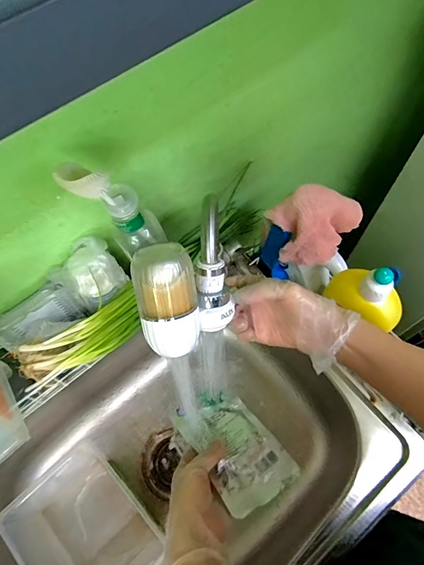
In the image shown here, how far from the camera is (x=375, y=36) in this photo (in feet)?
1.790

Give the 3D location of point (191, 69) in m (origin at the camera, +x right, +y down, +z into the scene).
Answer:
(-0.023, -0.239, 0.425)

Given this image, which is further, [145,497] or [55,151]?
[145,497]

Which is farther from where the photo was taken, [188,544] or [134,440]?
[134,440]

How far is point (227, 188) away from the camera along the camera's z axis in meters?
0.602

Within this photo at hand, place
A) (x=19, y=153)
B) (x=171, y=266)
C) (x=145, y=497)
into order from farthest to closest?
(x=145, y=497)
(x=19, y=153)
(x=171, y=266)

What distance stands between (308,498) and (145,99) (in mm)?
602

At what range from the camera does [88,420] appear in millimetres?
684

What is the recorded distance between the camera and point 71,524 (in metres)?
0.623

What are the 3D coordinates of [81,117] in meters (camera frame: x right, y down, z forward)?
(-0.133, -0.168, 0.387)

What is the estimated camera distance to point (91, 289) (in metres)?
0.510

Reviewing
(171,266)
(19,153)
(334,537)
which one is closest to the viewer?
(171,266)

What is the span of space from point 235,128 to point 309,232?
0.176 metres

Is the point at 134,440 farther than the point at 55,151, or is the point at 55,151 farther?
the point at 134,440

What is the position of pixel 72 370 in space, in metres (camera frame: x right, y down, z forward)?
(-0.199, 0.126, 0.543)

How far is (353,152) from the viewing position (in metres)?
0.735

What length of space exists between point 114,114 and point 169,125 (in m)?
0.079

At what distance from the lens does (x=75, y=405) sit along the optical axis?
713mm

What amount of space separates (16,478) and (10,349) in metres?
0.251

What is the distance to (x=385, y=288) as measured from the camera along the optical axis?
1.395 ft

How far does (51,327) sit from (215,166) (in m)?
0.326

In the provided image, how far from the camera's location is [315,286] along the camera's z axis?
2.033 ft

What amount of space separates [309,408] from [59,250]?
0.472 metres
